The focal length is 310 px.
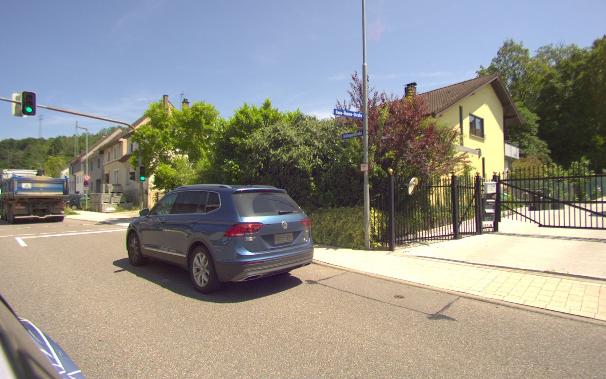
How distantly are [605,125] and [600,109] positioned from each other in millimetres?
3348

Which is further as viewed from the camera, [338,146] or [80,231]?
[80,231]

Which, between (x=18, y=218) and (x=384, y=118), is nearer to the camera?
(x=384, y=118)

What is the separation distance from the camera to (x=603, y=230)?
843 cm

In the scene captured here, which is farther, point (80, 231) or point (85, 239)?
point (80, 231)

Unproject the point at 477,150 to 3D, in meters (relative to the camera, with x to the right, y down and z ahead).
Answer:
(7.89, -1.62, 13.89)

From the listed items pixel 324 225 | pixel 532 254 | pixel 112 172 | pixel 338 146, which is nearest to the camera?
pixel 324 225

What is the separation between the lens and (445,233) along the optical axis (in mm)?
9622

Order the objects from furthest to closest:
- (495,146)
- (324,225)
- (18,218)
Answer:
(495,146) → (18,218) → (324,225)

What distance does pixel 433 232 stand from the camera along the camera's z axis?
972 centimetres

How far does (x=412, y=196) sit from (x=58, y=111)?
652 inches

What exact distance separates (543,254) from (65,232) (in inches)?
656

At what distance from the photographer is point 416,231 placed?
915 centimetres

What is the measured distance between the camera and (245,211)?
418cm

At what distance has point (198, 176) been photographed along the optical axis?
1293 cm

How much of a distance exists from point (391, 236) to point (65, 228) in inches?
635

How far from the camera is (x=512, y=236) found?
8520mm

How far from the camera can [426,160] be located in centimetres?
822

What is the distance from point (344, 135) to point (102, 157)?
4121cm

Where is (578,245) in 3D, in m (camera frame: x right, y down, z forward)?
(6.28, 1.24, 7.07)

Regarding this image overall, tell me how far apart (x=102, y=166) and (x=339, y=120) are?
40349mm

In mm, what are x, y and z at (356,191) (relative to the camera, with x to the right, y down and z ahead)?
(1712, 99, 9276)

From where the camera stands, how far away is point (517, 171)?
26.8m
